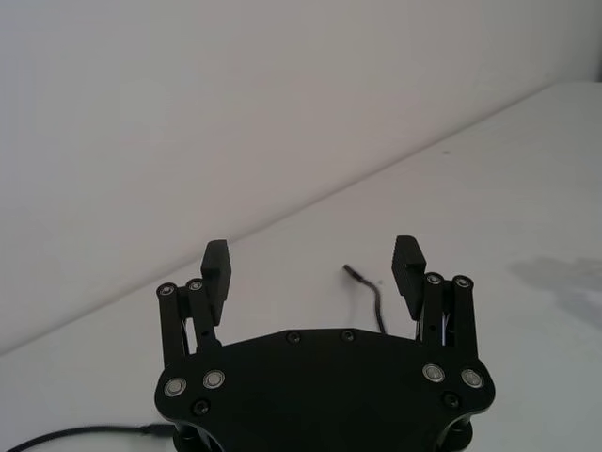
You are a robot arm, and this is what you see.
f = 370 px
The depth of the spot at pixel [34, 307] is 45.2 cm.
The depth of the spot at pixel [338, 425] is 9.0 cm.
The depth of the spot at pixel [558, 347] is 30.0 cm.
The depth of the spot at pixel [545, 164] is 48.8 cm.
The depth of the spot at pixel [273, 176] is 55.2 cm.
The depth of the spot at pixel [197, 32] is 41.7 cm.
